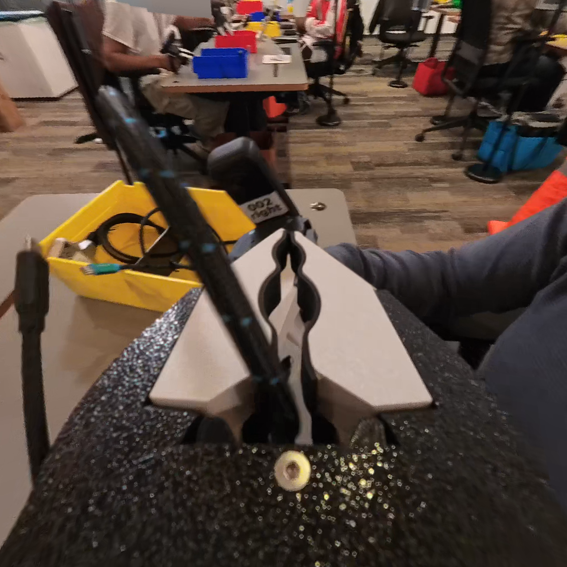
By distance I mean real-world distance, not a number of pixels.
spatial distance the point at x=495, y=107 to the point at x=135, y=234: 2707 mm
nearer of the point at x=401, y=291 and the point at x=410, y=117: The point at x=401, y=291
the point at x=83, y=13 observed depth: 1480 mm
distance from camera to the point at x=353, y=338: 80 mm
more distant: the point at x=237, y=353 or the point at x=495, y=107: The point at x=495, y=107
